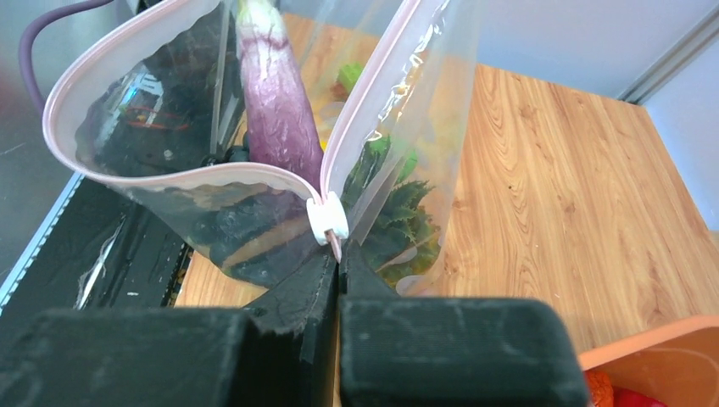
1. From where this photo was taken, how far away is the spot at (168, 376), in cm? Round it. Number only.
3
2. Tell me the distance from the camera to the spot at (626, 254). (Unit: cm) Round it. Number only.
49
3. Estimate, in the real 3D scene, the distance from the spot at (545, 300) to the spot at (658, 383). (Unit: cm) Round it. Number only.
13
